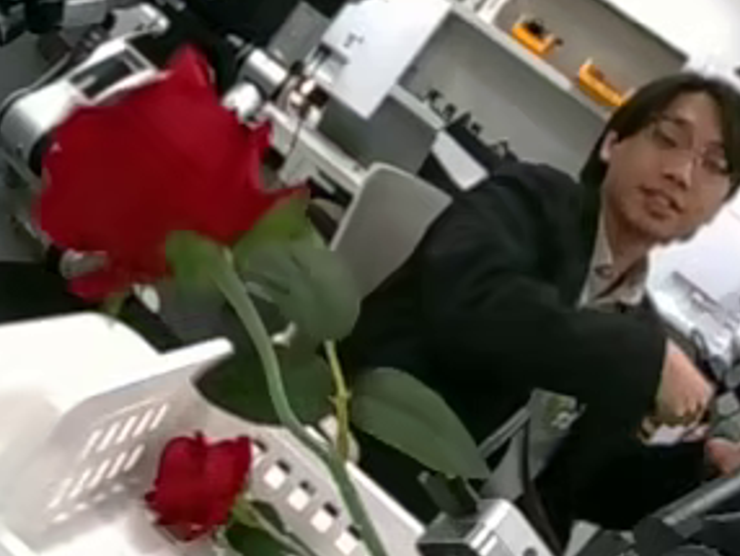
- Stitching this image onto the left end of a panorama, would the red flower at (195,484) sit nearer the stitch line than the far edge?
[1] no
[2] yes
- 1
- Sliding the red flower at (195,484) straight sideways out of the frame, which way is the longer trip, right or left?
[1] left
[2] right
- 2
